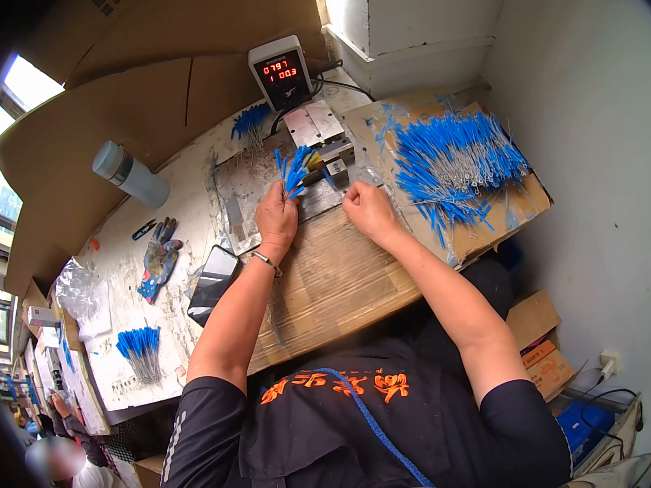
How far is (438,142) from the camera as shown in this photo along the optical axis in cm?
40.8

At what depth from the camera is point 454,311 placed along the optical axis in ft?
1.023

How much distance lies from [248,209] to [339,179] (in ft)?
0.629

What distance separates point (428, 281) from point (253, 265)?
10.41 inches

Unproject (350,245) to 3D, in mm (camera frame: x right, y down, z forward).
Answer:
(45, 3, 442)

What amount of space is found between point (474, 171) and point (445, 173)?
0.182 ft

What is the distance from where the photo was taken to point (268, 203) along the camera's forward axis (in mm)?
412

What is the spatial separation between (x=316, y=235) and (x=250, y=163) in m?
0.226

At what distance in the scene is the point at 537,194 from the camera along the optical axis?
1.273 ft

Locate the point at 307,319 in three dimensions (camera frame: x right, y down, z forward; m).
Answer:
(-0.033, 0.131, 0.426)

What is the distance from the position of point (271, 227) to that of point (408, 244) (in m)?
0.222

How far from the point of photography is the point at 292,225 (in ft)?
1.374

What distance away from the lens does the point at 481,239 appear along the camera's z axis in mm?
401

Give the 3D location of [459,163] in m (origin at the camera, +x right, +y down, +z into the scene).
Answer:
(0.241, -0.151, 0.394)

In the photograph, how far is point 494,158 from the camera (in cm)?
36.2

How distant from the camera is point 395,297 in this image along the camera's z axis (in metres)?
0.410

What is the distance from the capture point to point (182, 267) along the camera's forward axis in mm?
497

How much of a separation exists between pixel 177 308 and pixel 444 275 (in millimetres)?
531

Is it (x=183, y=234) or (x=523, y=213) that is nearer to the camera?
(x=523, y=213)

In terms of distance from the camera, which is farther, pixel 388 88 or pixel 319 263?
pixel 388 88

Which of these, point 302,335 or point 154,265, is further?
point 154,265
